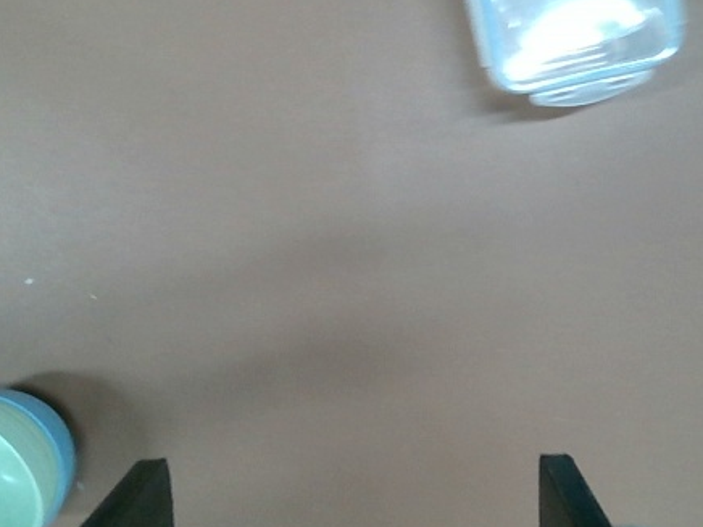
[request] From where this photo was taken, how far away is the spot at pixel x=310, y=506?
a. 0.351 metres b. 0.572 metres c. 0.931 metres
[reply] b.
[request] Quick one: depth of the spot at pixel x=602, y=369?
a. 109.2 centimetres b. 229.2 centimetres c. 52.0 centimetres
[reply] c.
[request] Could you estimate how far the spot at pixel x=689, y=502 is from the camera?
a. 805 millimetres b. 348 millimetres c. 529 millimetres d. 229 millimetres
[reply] c.
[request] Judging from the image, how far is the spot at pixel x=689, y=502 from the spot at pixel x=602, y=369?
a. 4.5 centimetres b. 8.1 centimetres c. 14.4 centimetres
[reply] c.
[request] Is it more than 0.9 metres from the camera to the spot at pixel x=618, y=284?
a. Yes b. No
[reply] b.
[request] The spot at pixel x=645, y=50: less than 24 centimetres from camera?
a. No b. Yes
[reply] a.
